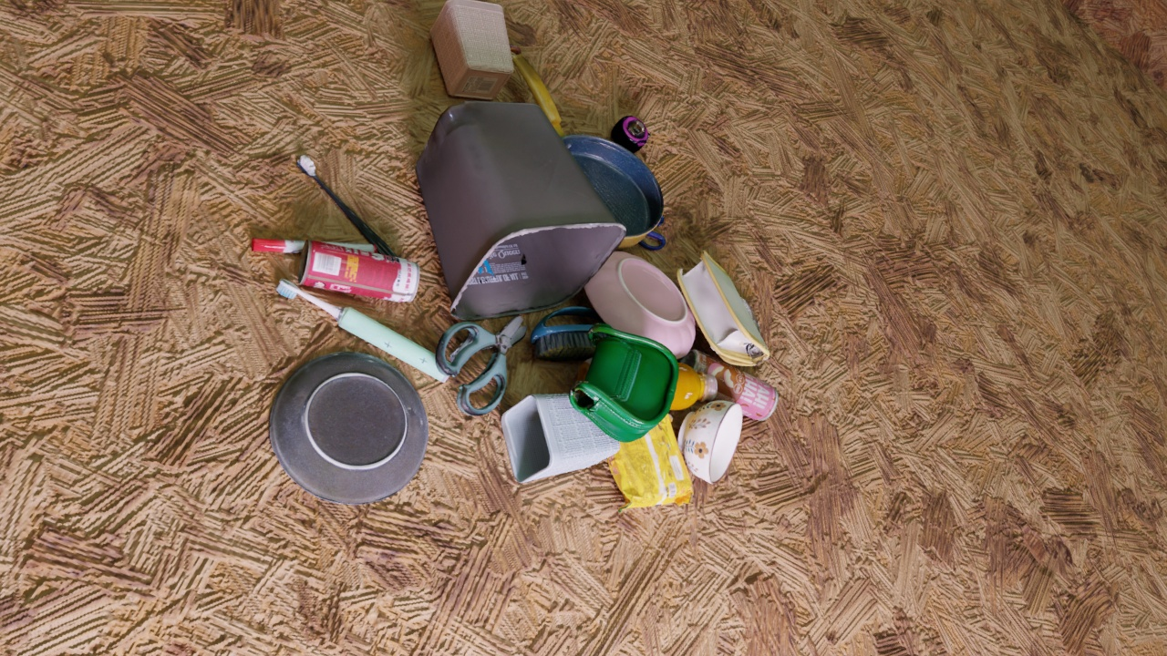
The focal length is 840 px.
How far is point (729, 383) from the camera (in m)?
1.181
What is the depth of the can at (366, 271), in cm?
99.5
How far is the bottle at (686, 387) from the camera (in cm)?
111.5
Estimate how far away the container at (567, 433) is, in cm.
102.4
